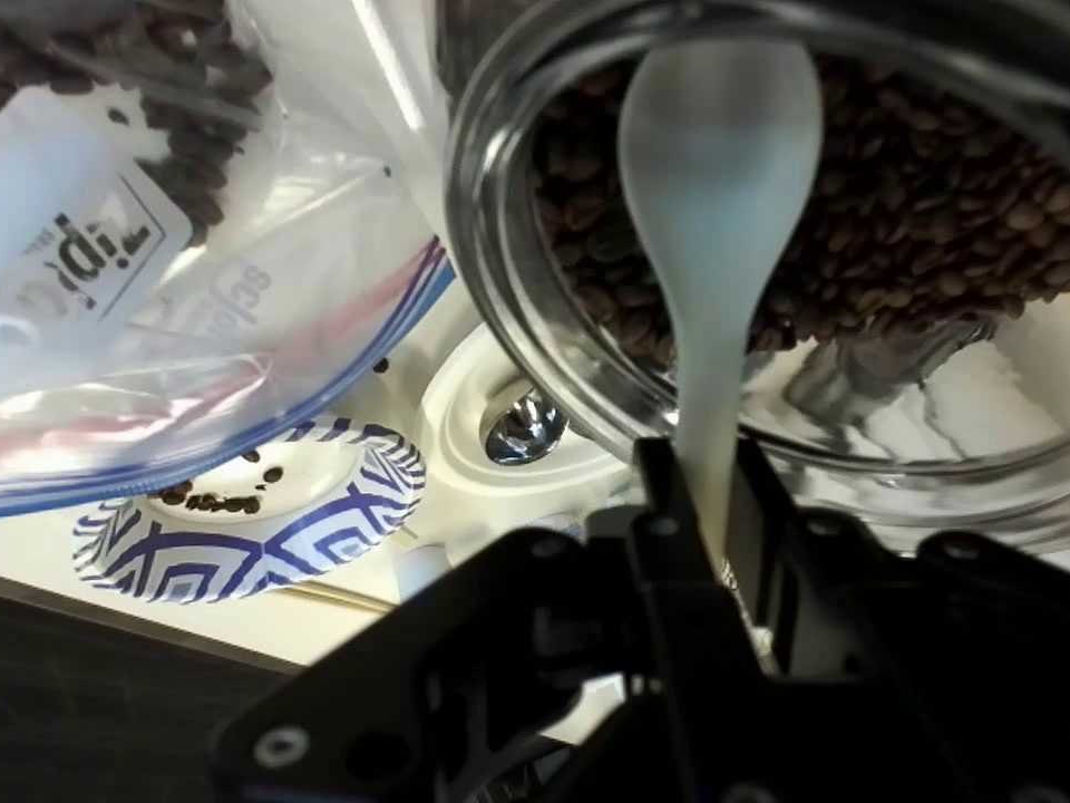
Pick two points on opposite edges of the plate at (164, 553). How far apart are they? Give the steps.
Physical size ≈ 14.9 cm
Edge pixels: (94, 585), (421, 456)
Size in pixels = √((421 - 94)² + (585 - 456)²) = 352 px
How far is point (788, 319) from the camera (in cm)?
21.1
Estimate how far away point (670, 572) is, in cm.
11.1
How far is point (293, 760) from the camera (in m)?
0.081
